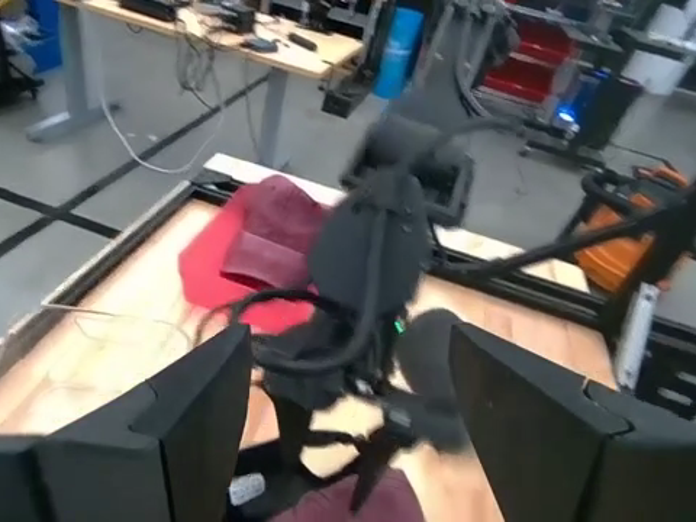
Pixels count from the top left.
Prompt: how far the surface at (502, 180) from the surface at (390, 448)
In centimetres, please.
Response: 337.2 cm

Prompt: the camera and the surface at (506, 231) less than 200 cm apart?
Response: Nope

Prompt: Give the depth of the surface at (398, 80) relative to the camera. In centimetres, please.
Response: 425.7 cm

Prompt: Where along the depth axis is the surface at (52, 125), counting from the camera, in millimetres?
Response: 2550 mm

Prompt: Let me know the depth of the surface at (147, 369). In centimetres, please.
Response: 52.3 cm

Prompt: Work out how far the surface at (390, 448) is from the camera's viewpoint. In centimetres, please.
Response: 32.8 cm

